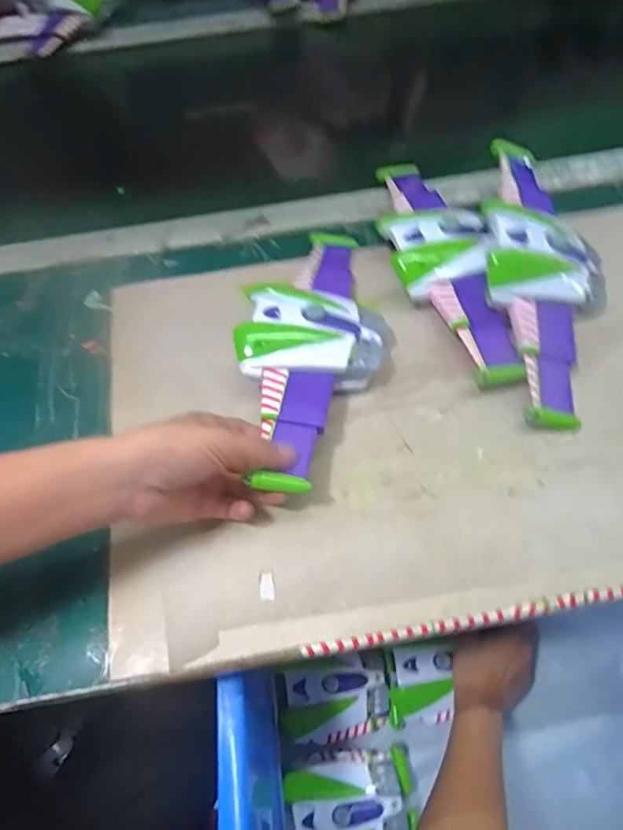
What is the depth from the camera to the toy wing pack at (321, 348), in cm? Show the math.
Edges: (348, 238), (254, 489)
Physical size across the view ≈ 21.0 cm
Size in the image = √((348 - 254)² + (489 - 238)²) = 268 px
Focal length ≈ 530 px
Distance = focal length · physical size / size in the image = 530 · 21.0 / 268 = 41.5 cm
